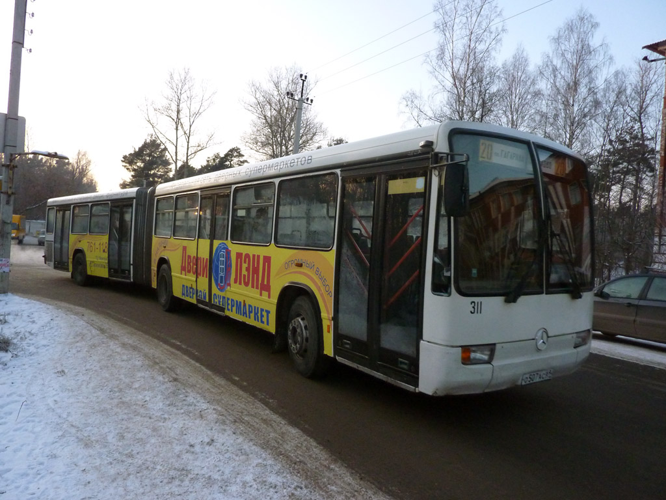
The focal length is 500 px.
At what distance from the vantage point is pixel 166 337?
328 inches

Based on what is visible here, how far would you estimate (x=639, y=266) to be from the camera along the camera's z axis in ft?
63.9

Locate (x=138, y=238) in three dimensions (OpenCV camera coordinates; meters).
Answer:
(-4.88, -0.29, 12.50)

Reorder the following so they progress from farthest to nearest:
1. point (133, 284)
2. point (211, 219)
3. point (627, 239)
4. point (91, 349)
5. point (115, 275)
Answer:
point (627, 239) → point (133, 284) → point (115, 275) → point (211, 219) → point (91, 349)

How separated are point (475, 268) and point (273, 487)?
2441 mm

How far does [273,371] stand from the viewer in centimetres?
670

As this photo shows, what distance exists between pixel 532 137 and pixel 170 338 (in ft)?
20.7

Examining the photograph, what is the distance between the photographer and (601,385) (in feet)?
21.8

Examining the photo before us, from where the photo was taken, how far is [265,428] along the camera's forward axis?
4.73m

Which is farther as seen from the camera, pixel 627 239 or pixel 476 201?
pixel 627 239

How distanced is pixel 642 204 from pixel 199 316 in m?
20.3

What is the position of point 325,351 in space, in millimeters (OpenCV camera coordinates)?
(-89, 1210, 5918)

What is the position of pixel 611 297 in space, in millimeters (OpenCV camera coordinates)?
(5682, 977, 10172)

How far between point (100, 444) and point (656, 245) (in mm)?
18680

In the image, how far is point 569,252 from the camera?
5148mm

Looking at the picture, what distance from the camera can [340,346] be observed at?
562cm

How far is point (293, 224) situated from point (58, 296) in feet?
28.7

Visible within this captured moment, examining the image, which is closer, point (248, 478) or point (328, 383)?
point (248, 478)

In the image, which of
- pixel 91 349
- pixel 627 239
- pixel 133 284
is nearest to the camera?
pixel 91 349

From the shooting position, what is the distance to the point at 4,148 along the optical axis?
35.7 ft

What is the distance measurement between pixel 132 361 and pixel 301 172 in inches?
135

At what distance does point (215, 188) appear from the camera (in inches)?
355

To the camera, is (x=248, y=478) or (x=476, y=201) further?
(x=476, y=201)
